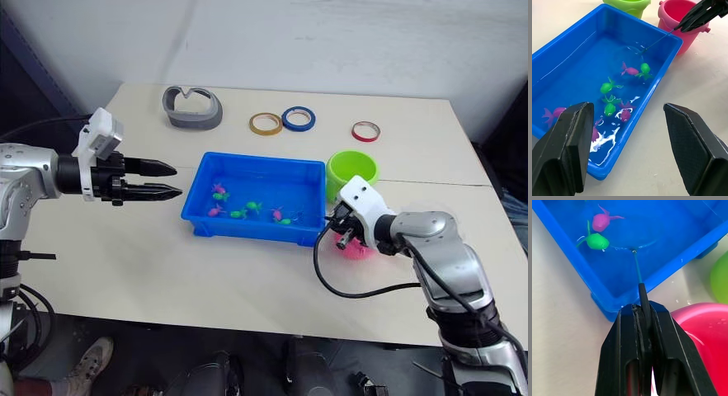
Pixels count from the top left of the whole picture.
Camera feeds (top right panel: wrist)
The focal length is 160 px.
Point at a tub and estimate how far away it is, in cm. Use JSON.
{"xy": [556, 74], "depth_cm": 28.6}
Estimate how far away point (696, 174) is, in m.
0.06
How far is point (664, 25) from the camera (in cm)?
35.1
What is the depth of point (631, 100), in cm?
28.7
